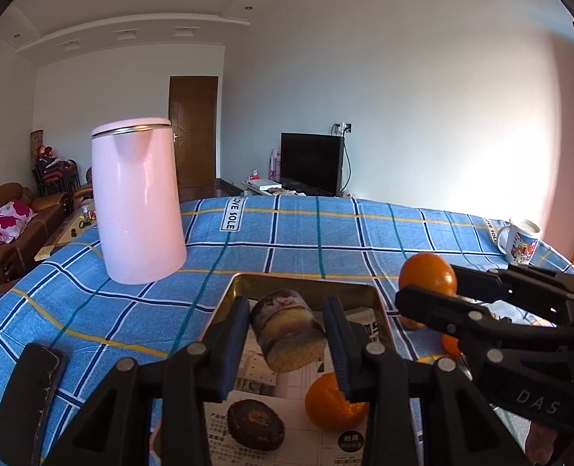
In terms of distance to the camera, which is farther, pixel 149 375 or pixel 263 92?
pixel 263 92

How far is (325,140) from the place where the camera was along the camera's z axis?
1673mm

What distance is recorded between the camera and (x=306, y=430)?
0.132m

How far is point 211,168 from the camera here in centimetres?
429.7

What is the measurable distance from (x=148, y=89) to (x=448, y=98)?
13.564ft

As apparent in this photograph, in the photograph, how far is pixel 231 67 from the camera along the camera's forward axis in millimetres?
3322

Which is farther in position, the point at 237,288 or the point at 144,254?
the point at 144,254

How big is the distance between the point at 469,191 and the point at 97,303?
58.74 inches

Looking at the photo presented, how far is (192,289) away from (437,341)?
0.981 ft

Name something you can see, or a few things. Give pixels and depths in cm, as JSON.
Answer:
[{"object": "blue checked cloth", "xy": [292, 231], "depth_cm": 42.5}, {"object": "gold rectangular tin tray", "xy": [304, 282], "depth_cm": 24.5}, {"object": "dark round fruit", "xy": [256, 424], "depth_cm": 11.6}, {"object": "peeled-looking orange", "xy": [332, 404], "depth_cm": 12.7}, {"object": "purple-brown cut fruit", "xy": [287, 333], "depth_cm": 10.2}]

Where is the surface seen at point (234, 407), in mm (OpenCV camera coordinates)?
(-34, 113, 126)

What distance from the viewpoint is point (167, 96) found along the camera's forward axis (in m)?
3.287

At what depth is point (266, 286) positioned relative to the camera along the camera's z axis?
0.254 metres

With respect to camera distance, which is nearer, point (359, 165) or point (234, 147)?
point (359, 165)

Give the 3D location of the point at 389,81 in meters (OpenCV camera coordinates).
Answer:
(0.672, -1.008, 1.277)

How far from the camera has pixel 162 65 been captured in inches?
117.61

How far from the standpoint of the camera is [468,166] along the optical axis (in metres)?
0.996

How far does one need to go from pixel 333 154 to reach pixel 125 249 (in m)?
1.587
